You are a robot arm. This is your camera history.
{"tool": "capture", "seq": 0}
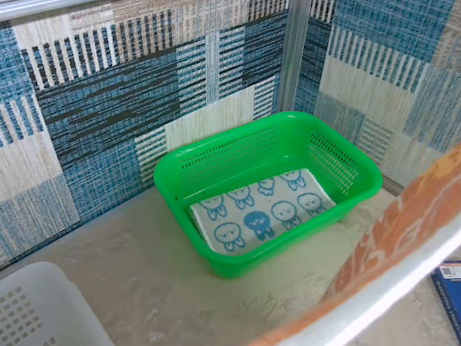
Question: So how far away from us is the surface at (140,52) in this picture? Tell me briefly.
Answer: Depth: 609 mm.

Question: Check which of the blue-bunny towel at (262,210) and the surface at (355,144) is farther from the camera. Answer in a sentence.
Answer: I think the surface at (355,144).

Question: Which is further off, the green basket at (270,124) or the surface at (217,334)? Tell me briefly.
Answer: The green basket at (270,124), I'd say.

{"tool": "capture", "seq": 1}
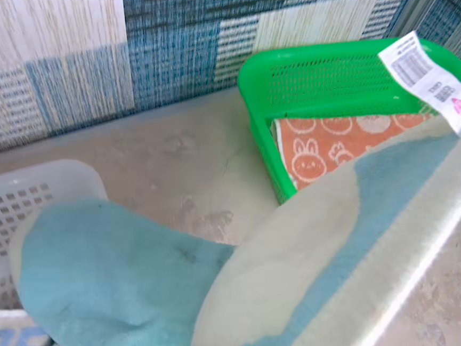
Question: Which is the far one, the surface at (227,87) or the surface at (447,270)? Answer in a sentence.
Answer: That's the surface at (227,87).

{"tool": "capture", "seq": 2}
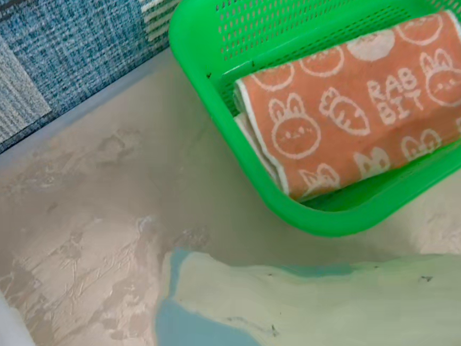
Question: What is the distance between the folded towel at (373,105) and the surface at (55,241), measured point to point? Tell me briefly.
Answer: About 350 mm apart.

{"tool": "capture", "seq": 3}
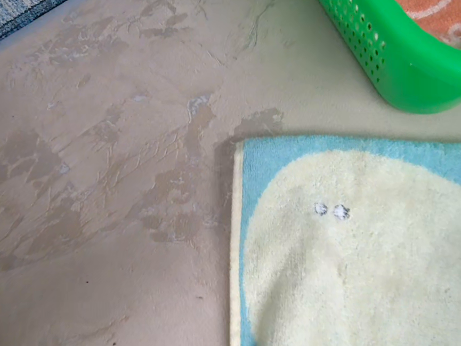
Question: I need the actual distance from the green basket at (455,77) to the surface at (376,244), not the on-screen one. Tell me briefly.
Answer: Approximately 110 mm.

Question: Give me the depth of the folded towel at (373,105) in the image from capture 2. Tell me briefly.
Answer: 386 mm, roughly.

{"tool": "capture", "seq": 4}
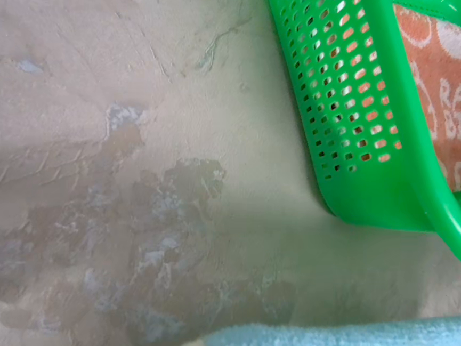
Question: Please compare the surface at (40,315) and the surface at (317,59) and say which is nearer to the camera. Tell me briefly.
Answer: the surface at (40,315)

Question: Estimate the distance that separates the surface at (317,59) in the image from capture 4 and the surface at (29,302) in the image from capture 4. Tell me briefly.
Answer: Around 193 mm, point to point.

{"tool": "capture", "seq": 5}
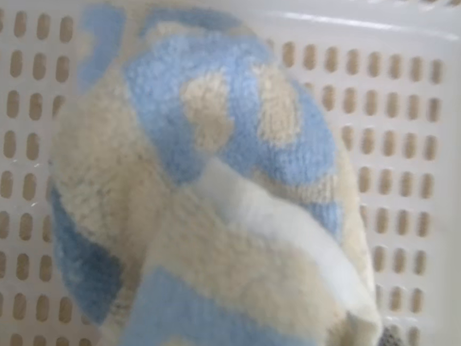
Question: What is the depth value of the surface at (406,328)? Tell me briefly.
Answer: 156 mm, roughly.

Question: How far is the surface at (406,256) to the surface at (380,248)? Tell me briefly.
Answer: About 12 mm.

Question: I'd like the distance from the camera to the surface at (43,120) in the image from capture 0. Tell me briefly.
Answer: Roughly 553 mm from the viewpoint.

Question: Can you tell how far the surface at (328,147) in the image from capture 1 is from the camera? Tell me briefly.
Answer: Around 521 mm.

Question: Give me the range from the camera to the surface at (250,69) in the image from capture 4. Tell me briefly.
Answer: Somewhere near 244 mm.

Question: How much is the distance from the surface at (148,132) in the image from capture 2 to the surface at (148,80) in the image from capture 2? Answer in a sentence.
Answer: The distance is about 66 mm.

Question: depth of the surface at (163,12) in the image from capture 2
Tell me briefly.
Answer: 441 mm from the camera.

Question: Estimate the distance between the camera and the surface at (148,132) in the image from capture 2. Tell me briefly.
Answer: Roughly 400 mm from the viewpoint.

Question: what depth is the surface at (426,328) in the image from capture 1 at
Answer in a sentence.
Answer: The surface at (426,328) in the image from capture 1 sits about 438 mm away.

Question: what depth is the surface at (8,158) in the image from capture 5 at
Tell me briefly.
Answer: Somewhere near 150 mm.

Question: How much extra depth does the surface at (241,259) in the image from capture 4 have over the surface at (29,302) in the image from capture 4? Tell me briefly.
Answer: 59 mm behind.

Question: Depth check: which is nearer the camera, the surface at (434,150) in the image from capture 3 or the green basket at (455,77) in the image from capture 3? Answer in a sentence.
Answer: The green basket at (455,77) in the image from capture 3 is closer to the camera.

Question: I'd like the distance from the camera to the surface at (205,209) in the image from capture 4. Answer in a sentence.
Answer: I'd estimate 202 mm.

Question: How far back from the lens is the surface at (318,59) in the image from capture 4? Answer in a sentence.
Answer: It's roughly 220 mm from the lens.

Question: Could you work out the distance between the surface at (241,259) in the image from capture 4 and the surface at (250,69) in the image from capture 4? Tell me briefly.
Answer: Estimated: 119 mm.

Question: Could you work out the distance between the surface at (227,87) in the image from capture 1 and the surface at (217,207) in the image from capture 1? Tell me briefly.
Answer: approx 244 mm

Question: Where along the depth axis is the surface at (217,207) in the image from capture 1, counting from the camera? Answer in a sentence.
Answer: It's 483 mm away.

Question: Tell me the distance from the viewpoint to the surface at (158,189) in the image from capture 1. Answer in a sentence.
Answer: It's about 484 mm away.

